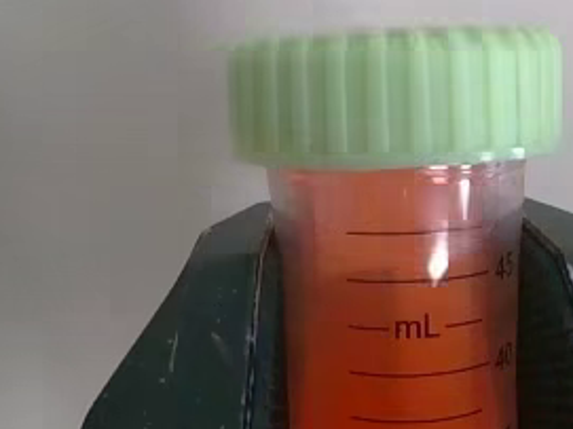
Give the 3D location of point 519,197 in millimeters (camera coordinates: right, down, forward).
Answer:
(23, -2, 83)

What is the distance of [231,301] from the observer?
7.7cm

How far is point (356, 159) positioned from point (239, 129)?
0.55 inches

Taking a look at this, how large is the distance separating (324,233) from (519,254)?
0.020m

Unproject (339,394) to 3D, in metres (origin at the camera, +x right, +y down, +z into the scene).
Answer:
(0.005, 0.017, 0.082)

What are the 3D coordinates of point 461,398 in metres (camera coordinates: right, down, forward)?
(0.017, 0.017, 0.080)

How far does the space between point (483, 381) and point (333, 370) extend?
14 millimetres

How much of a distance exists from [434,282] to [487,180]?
1.1 cm

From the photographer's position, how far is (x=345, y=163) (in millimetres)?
75

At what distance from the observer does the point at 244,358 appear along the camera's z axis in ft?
0.229

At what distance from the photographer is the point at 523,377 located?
0.272ft

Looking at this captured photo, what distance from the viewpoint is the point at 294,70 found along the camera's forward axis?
0.075m

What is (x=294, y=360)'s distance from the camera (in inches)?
3.39

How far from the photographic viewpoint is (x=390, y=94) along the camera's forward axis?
72 mm

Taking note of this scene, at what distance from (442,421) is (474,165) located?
0.081 feet

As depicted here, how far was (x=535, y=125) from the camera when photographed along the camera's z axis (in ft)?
0.254

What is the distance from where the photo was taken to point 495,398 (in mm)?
83
